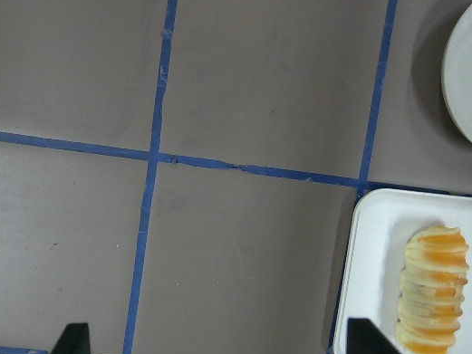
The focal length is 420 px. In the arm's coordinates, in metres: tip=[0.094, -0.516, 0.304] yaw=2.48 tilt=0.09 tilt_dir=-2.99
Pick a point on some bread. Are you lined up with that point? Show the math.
Bread: pixel (432, 277)
Going straight down, the gripper lands at: (178, 217)
Error right in the picture ≈ 0.272 m
Error up in the picture ≈ -0.067 m
Picture right, in the arm's axes = (cos(yaw), sin(yaw)) = (cos(2.48), sin(2.48)) = (-0.789, 0.614)
Picture up, in the arm's axes = (-sin(yaw), cos(yaw)) = (-0.614, -0.789)
Move = error right × picture right + error up × picture up = 0.272 × (-0.789, 0.614) + (-0.067) × (-0.614, -0.789) = (-0.173, 0.220) m
Goal = tip + move = (0.094, -0.516) + (-0.173, 0.220) = (-0.079, -0.296) m
Distance to move = √((-0.173)² + 0.220²) = 0.280 m
Lined up (within 0.02 m)? 0.280 ≥ 0.02, so no
